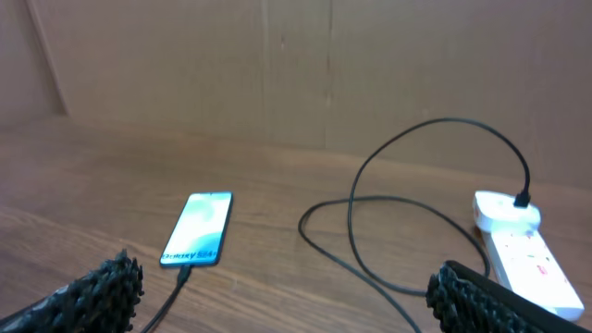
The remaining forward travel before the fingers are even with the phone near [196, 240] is 0.257 m.
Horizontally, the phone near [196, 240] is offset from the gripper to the left.
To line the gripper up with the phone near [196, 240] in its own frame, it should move 0.134 m left and 0.193 m down.
